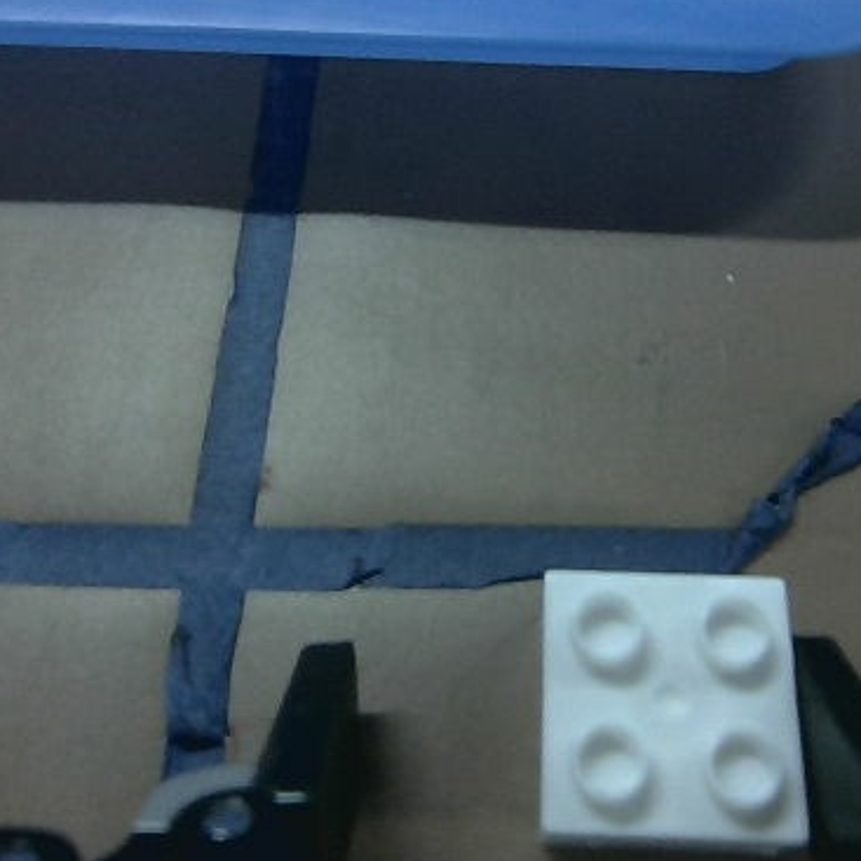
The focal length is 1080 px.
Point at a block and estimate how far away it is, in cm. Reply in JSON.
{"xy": [669, 679], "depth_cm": 13.7}
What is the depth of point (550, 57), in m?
0.181
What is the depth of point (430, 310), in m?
0.190
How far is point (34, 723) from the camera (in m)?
0.157
